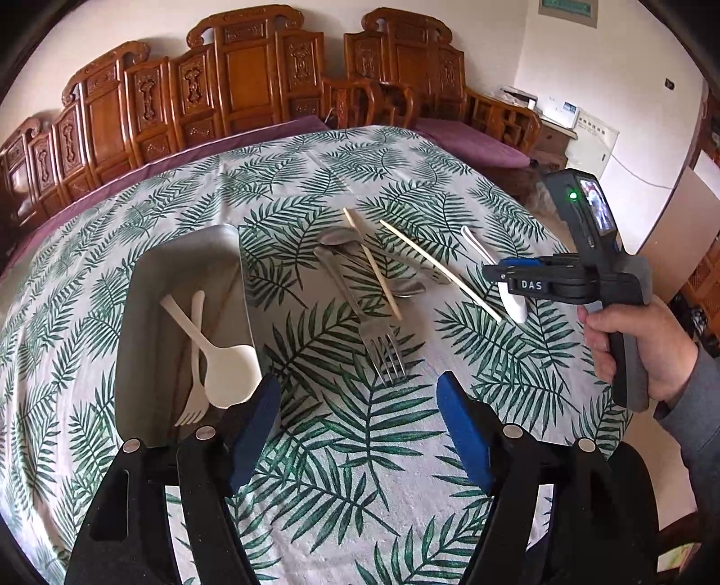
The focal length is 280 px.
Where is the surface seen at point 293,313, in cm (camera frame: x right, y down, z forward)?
(-6.2, 0.7, 25.4)

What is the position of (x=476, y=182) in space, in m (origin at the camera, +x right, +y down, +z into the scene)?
(0.227, -0.241, 0.464)

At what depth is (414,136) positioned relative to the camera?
2.020 feet

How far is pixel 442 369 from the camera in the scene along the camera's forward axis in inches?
8.89

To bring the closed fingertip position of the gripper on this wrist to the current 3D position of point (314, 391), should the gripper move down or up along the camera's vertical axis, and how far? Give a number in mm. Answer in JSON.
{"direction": "down", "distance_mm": 32}

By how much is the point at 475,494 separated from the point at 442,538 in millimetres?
42

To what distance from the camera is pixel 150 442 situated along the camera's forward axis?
0.497ft

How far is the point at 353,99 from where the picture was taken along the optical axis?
741 millimetres

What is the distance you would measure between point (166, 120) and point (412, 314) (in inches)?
51.41

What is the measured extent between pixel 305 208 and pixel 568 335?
0.375m

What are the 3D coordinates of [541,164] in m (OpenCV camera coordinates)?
(1.019, -0.797, 1.152)

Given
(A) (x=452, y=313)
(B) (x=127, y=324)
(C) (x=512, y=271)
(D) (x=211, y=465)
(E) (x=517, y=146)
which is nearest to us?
(D) (x=211, y=465)

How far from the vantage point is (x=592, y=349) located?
182mm

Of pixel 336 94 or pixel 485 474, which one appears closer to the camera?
pixel 485 474

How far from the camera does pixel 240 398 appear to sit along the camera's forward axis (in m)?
0.178

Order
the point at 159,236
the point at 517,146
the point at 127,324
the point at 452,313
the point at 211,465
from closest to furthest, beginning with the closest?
1. the point at 211,465
2. the point at 127,324
3. the point at 452,313
4. the point at 159,236
5. the point at 517,146

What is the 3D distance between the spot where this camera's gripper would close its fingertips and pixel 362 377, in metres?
0.092

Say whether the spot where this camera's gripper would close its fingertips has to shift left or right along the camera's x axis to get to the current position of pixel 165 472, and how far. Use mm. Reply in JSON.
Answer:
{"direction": "left", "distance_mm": 58}

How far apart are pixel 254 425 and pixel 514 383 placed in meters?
0.224

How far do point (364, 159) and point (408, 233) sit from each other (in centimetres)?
24.8

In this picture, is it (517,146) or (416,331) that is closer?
(416,331)

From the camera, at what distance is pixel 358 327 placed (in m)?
0.249

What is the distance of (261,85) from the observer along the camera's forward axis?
0.859 m

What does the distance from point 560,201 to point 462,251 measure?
0.555 feet

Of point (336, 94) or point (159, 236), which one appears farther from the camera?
point (336, 94)

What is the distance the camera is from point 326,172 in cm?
43.9

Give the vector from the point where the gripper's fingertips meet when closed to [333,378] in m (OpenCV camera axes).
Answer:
(-0.021, 0.023, 0.087)
